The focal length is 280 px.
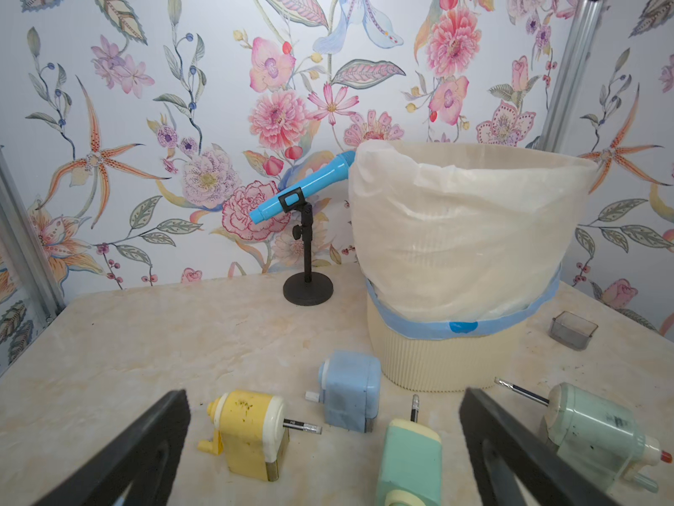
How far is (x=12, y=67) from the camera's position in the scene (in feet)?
1.453

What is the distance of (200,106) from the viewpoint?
53.2 centimetres

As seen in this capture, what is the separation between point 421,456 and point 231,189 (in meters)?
0.549

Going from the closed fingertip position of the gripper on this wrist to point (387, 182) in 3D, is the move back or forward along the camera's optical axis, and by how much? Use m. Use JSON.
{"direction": "forward", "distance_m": 0.208}

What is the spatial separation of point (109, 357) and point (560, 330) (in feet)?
2.540

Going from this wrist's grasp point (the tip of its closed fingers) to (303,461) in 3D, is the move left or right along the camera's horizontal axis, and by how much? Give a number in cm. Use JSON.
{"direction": "left", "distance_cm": 3.5}

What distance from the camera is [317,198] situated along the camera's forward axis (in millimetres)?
667

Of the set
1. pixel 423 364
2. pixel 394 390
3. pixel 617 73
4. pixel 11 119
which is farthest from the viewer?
pixel 617 73

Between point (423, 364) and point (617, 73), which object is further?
point (617, 73)

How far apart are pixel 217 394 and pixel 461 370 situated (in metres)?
0.344

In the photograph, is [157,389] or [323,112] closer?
[157,389]

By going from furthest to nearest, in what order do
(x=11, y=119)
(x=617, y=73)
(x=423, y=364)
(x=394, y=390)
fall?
(x=617, y=73) → (x=11, y=119) → (x=394, y=390) → (x=423, y=364)

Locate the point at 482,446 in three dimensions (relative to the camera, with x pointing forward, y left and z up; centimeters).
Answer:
(8.9, -4.4, -5.5)

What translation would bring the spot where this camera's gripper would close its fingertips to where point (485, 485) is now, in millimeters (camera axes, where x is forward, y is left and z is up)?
(-9, -48, -16)

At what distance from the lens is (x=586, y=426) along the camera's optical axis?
302 mm

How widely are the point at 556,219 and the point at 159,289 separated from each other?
0.717 meters

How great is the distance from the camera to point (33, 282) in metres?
0.543

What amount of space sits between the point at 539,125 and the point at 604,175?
0.615 feet

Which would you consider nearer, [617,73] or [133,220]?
[133,220]

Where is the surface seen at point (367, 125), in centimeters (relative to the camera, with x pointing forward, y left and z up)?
(63.1, -6.7, 26.8)

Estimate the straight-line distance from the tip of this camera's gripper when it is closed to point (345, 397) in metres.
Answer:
0.270

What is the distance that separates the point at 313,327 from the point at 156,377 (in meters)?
0.261

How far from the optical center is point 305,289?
2.026ft

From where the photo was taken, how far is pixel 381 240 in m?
0.350

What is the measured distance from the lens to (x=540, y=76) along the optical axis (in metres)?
0.702

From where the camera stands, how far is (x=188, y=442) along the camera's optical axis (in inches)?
13.63

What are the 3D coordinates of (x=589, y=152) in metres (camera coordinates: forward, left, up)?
(0.694, -0.601, 0.225)
